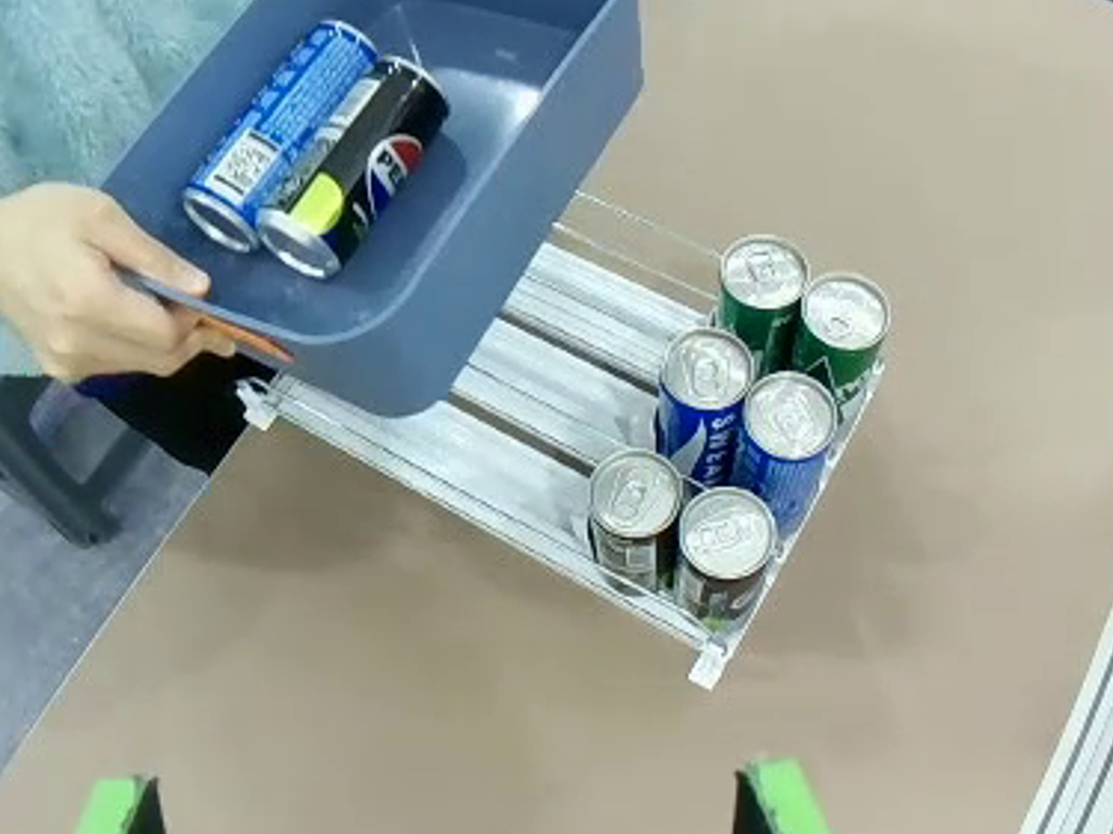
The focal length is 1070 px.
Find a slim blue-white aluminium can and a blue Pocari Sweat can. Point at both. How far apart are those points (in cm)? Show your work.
Slim blue-white aluminium can: pixel (241, 179), depth ≈ 54.9 cm
Blue Pocari Sweat can: pixel (707, 360), depth ≈ 57.6 cm
Gap across the image ≈ 27.0 cm
Depth gap = 57.6 - 54.9 = 2.7 cm
Straight-line distance = √(gap across the image² + depth gap²) = √(27.0² + 2.7²) = 27.1 cm
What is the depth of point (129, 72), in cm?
65.1
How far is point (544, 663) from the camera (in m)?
0.665
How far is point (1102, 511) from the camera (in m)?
0.641
